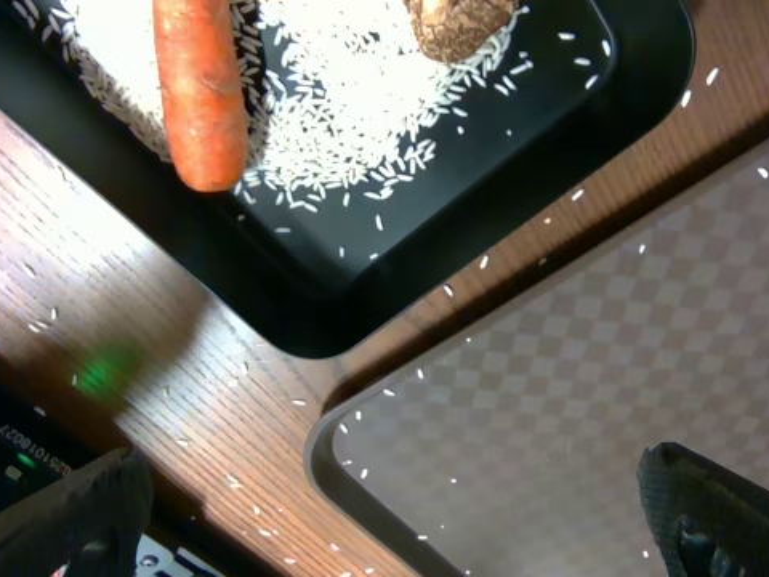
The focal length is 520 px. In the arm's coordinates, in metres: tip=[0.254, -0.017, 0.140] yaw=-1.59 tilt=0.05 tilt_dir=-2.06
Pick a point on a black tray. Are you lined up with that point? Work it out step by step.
Black tray: at (316, 298)
Where the gripper would land: (380, 210)
Offset right in the image ~ -0.029 m
Offset up in the image ~ -0.042 m
Image right, in the arm's axes = (cos(yaw), sin(yaw)) = (cos(-1.59), sin(-1.59)) = (-0.019, -1.000)
Image up, in the arm's axes = (-sin(yaw), cos(yaw)) = (1.000, -0.019)
Move = offset right * image right + offset up * image up = -0.029 * (-0.019, -1.000) + (-0.042) * (1.000, -0.019) = (-0.041, 0.030) m
Goal = tip + move = (0.254, -0.017) + (-0.041, 0.030) = (0.213, 0.013) m
Length of the move = sqrt((-0.041)**2 + 0.030**2) = 0.051 m
Lined up (within 0.02 m)? 0.051 >= 0.02, so no
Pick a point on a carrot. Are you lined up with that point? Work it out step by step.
Carrot: at (197, 69)
Where the gripper would land: (380, 210)
Offset right in the image ~ -0.061 m
Offset up in the image ~ 0.059 m
Image right, in the arm's axes = (cos(yaw), sin(yaw)) = (cos(-1.59), sin(-1.59)) = (-0.019, -1.000)
Image up, in the arm's axes = (-sin(yaw), cos(yaw)) = (1.000, -0.019)
Move = offset right * image right + offset up * image up = -0.061 * (-0.019, -1.000) + 0.059 * (1.000, -0.019) = (0.060, 0.060) m
Goal = tip + move = (0.254, -0.017) + (0.060, 0.060) = (0.314, 0.043) m
Length of the move = sqrt(0.060**2 + 0.060**2) = 0.085 m
Lined up (within 0.02 m)? 0.085 >= 0.02, so no
